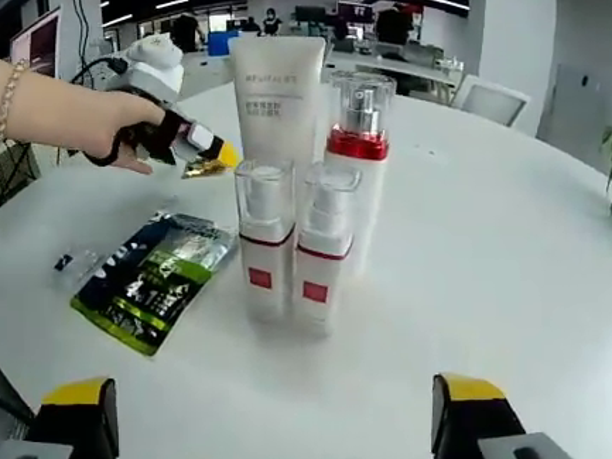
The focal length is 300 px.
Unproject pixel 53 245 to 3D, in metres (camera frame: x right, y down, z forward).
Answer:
(-0.307, 0.013, 0.269)

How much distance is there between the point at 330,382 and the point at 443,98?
3374 millimetres

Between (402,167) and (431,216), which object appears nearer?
(431,216)

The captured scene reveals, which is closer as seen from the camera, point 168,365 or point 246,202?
point 246,202

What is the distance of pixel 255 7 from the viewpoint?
4464 mm

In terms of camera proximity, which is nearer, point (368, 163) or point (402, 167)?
point (368, 163)

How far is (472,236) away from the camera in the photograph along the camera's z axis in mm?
318

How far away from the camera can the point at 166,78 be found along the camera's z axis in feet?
0.872

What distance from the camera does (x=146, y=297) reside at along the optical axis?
220 mm

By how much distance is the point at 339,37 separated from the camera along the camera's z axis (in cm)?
372.0

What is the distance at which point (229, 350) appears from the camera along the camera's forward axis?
192mm

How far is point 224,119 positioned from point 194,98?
33.5 cm

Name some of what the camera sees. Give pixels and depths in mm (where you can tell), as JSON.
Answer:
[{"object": "red band", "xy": [356, 141]}, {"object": "tall white tube", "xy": [280, 86], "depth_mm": 166}]

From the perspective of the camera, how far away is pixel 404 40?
10.767 feet

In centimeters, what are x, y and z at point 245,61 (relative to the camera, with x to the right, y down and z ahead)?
(-3.5, -10.5, 16.2)

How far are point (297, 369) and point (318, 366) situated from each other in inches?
0.58

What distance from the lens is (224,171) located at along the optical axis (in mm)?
414
